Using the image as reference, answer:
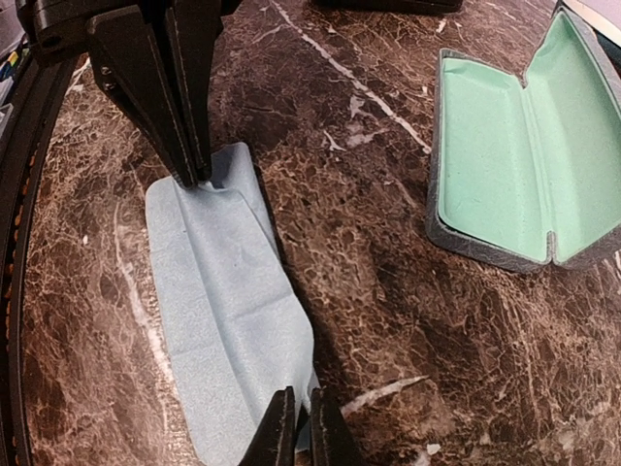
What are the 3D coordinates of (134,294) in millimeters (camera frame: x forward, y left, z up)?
(133, 74, -27)

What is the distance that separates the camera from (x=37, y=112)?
19.1 centimetres

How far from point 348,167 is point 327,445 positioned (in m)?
0.13

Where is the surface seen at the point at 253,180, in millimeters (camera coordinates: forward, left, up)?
(156, 23, 26)

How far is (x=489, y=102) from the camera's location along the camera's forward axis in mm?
197

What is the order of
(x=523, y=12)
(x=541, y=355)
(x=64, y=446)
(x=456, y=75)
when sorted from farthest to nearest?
(x=523, y=12) → (x=456, y=75) → (x=541, y=355) → (x=64, y=446)

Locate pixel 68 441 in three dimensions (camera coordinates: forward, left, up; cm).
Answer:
(10.0, 10.1, -9.0)

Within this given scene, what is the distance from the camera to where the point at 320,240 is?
0.485ft

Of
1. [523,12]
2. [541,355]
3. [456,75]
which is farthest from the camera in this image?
[523,12]

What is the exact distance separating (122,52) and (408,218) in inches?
5.56

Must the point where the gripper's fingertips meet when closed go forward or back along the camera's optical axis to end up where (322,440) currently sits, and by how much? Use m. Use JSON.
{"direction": "back", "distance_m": 0.028}

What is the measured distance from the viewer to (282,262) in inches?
5.61

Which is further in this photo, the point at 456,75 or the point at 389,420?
the point at 456,75

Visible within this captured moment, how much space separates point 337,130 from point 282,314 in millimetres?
107

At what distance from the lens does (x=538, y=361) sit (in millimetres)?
121

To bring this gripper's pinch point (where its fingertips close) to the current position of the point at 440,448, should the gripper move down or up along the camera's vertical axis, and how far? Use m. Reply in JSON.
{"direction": "down", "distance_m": 0.034}

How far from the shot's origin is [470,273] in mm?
142

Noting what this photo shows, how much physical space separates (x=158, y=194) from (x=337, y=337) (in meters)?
0.11

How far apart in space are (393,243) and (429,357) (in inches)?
2.12

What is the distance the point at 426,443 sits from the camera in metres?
0.11

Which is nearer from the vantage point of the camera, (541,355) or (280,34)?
(541,355)

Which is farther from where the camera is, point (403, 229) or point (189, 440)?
point (403, 229)

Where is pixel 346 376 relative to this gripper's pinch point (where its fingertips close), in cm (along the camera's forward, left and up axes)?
(2.8, -1.7, -0.4)

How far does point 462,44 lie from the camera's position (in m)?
0.24

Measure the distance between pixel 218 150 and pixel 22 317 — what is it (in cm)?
13.6

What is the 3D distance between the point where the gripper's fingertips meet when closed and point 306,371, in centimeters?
2.1

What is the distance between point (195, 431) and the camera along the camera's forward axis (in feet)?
0.35
